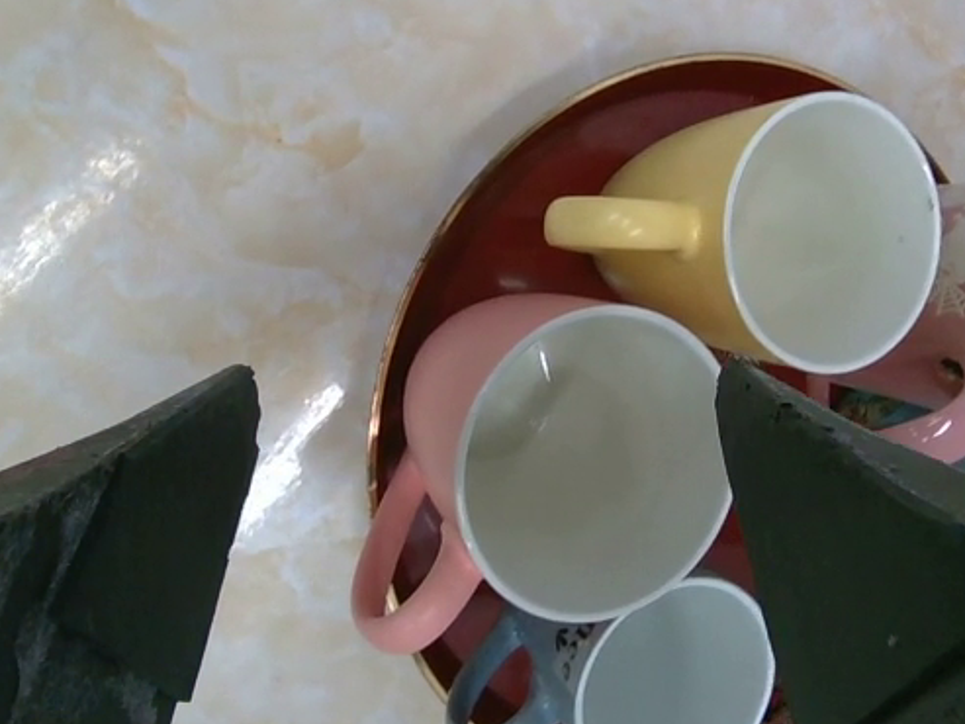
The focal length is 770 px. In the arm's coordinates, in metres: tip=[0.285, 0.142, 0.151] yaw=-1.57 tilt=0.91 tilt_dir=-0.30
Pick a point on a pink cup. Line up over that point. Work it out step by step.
Pink cup: pixel (568, 458)
Spot straight below the gripper: (354, 327)
Offset right in the image: about 0.067 m
Offset up in the image: about -0.044 m
Image right, in the arm's axes = (cos(yaw), sin(yaw)) = (cos(-1.57), sin(-1.57)) = (0.001, -1.000)
Image up, in the arm's axes = (-sin(yaw), cos(yaw)) = (1.000, 0.001)
Move = offset right * image right + offset up * image up = 0.067 * (0.001, -1.000) + (-0.044) * (1.000, 0.001) = (-0.044, -0.067) m
Target = tip + move = (0.285, 0.142) + (-0.044, -0.067) = (0.241, 0.075) m
Distance to move = sqrt((-0.044)^2 + (-0.067)^2) = 0.080 m
Lined up before the move (within 0.02 m)? 0.080 >= 0.02, so no
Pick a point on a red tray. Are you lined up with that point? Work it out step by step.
Red tray: pixel (451, 255)
Spot straight below the gripper: (354, 327)
Offset right in the image: about 0.030 m
Offset up in the image: about 0.026 m
Image right, in the arm's axes = (cos(yaw), sin(yaw)) = (cos(-1.57), sin(-1.57)) = (0.001, -1.000)
Image up, in the arm's axes = (-sin(yaw), cos(yaw)) = (1.000, 0.001)
Move = offset right * image right + offset up * image up = 0.030 * (0.001, -1.000) + 0.026 * (1.000, 0.001) = (0.026, -0.030) m
Target = tip + move = (0.285, 0.142) + (0.026, -0.030) = (0.311, 0.112) m
Distance to move = sqrt(0.026^2 + (-0.030)^2) = 0.040 m
Lined up (within 0.02 m)? 0.040 >= 0.02, so no
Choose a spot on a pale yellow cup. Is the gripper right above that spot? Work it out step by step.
Pale yellow cup: pixel (803, 224)
Spot straight below the gripper: (354, 327)
Offset right in the image: about 0.143 m
Offset up in the image: about 0.038 m
Image right, in the arm's axes = (cos(yaw), sin(yaw)) = (cos(-1.57), sin(-1.57)) = (0.001, -1.000)
Image up, in the arm's axes = (-sin(yaw), cos(yaw)) = (1.000, 0.001)
Move = offset right * image right + offset up * image up = 0.143 * (0.001, -1.000) + 0.038 * (1.000, 0.001) = (0.038, -0.143) m
Target = tip + move = (0.285, 0.142) + (0.038, -0.143) = (0.323, -0.001) m
Distance to move = sqrt(0.038^2 + (-0.143)^2) = 0.148 m
Lined up (within 0.02 m)? 0.148 >= 0.02, so no
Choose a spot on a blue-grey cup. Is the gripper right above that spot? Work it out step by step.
Blue-grey cup: pixel (666, 674)
Spot straight below the gripper: (354, 327)
Offset right in the image: about 0.090 m
Offset up in the image: about -0.111 m
Image right, in the arm's axes = (cos(yaw), sin(yaw)) = (cos(-1.57), sin(-1.57)) = (0.001, -1.000)
Image up, in the arm's axes = (-sin(yaw), cos(yaw)) = (1.000, 0.001)
Move = offset right * image right + offset up * image up = 0.090 * (0.001, -1.000) + (-0.111) * (1.000, 0.001) = (-0.111, -0.090) m
Target = tip + move = (0.285, 0.142) + (-0.111, -0.090) = (0.174, 0.052) m
Distance to move = sqrt((-0.111)^2 + (-0.090)^2) = 0.143 m
Lined up (within 0.02 m)? 0.143 >= 0.02, so no
